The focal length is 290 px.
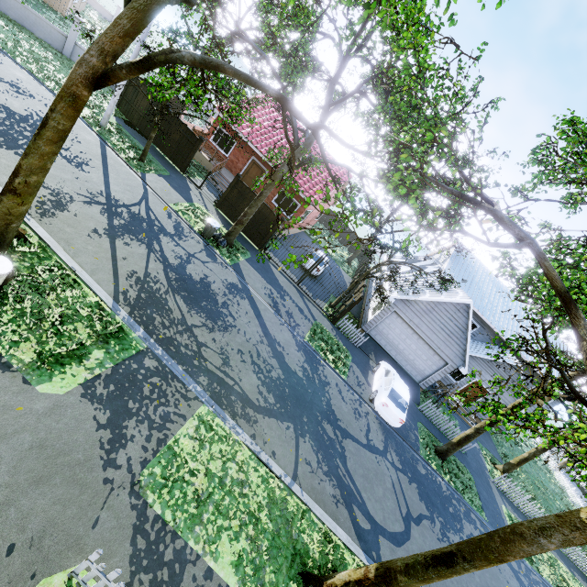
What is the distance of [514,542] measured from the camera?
4.89 meters

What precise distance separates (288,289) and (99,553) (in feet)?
47.4

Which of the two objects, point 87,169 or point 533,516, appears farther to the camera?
point 533,516

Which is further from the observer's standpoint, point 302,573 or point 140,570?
point 302,573

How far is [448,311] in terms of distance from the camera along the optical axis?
18391 millimetres

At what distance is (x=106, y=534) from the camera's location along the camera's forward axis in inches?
202

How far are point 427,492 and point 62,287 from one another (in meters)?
16.0

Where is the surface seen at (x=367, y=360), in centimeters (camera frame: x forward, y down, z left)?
(1844, 423, -464)

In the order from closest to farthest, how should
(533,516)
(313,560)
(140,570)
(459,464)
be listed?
(140,570)
(313,560)
(459,464)
(533,516)

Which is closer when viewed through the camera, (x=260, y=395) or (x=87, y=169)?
(x=260, y=395)

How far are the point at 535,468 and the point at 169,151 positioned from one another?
41.0m

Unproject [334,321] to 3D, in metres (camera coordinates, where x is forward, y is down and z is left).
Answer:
(18.61, 1.77, -2.59)

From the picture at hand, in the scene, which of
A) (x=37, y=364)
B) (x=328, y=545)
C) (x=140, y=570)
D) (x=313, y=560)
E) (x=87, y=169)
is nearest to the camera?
(x=140, y=570)

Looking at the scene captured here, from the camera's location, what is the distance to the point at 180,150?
18547 millimetres

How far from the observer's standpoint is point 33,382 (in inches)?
234

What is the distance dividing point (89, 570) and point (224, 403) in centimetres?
453

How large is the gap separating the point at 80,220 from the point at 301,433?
10.6 meters

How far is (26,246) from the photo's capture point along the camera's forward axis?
8016 millimetres

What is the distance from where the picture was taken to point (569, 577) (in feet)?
54.4

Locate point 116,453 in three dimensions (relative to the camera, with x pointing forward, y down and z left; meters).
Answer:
(6.04, 3.29, 3.65)

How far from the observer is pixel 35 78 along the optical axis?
14859mm

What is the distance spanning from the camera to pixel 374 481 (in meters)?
11.1

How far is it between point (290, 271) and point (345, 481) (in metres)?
12.8
